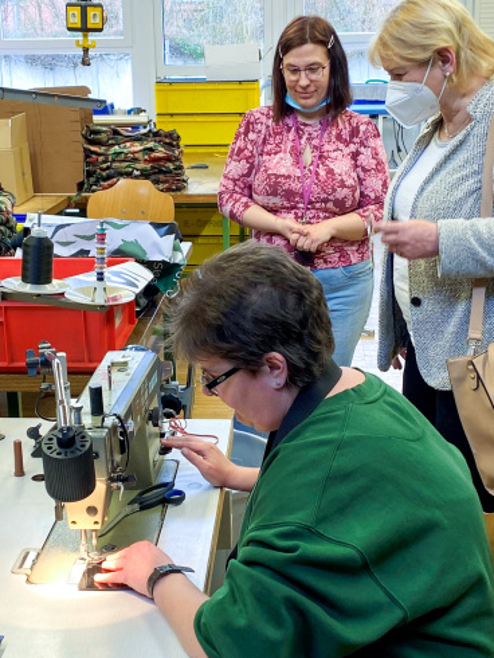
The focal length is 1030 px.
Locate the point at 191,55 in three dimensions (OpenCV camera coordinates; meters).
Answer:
(-0.44, -2.16, 8.24)

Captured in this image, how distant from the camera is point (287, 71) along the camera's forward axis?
285 cm

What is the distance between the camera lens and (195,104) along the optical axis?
5.42 metres

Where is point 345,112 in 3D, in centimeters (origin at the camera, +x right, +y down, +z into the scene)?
(28, -61, 295)

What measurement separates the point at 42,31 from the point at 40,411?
6698 mm

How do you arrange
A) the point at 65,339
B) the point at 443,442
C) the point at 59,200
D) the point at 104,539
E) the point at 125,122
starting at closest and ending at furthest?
1. the point at 443,442
2. the point at 104,539
3. the point at 65,339
4. the point at 59,200
5. the point at 125,122

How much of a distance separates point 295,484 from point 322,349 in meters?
0.20

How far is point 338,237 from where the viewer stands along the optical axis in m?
2.84

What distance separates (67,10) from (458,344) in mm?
2451

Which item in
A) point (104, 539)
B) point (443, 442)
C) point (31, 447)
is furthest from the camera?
point (31, 447)

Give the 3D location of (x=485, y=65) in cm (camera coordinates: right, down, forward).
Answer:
(47, -52, 204)

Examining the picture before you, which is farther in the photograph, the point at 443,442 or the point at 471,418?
the point at 471,418

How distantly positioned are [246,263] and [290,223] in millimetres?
1505

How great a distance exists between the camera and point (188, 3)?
8.04 m

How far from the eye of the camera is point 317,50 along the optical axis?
2.81m

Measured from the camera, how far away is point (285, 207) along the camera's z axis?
294 centimetres

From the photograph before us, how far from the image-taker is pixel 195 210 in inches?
182

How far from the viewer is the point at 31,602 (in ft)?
4.72

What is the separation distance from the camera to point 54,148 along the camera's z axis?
466 cm

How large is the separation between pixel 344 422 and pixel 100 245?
38.8 inches

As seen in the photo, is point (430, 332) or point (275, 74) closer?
point (430, 332)

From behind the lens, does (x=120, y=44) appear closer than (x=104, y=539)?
No

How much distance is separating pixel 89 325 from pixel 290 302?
120 cm
